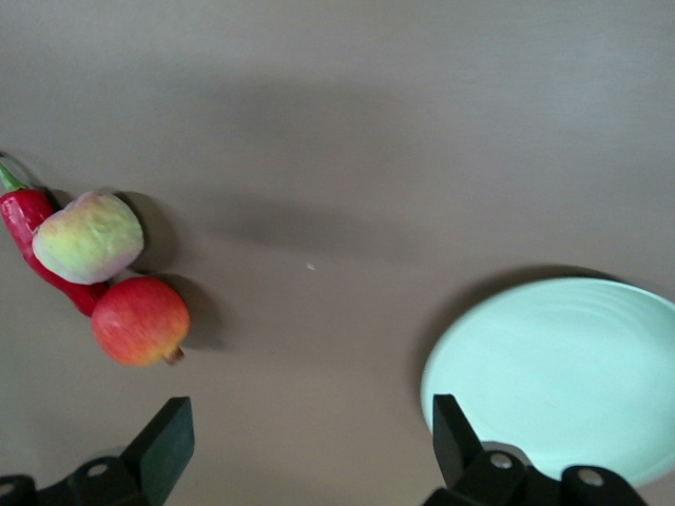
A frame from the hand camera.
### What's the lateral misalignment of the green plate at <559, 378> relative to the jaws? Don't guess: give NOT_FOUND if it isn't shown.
202 mm right

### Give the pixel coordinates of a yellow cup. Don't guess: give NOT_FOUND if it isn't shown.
NOT_FOUND

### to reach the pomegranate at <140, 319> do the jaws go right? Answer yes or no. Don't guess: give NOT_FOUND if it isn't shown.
no

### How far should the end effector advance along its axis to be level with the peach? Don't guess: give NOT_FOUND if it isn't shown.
about 156 mm

